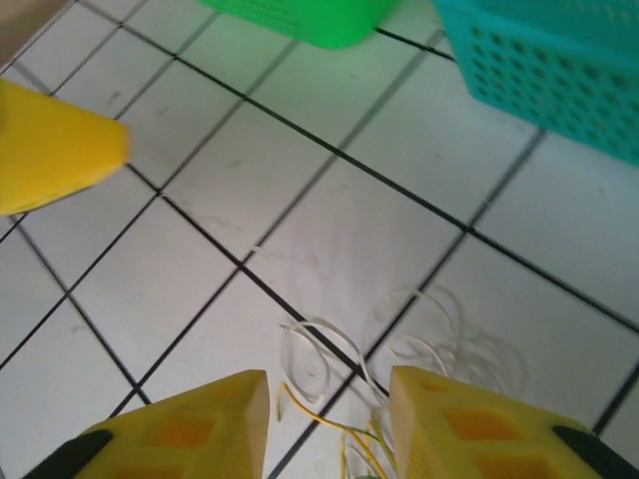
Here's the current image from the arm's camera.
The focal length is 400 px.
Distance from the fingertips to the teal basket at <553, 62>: 16 centimetres.
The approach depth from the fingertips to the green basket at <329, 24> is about 24 centimetres.
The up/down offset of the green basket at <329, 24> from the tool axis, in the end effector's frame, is 9 centimetres up.
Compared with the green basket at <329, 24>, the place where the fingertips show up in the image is lower.
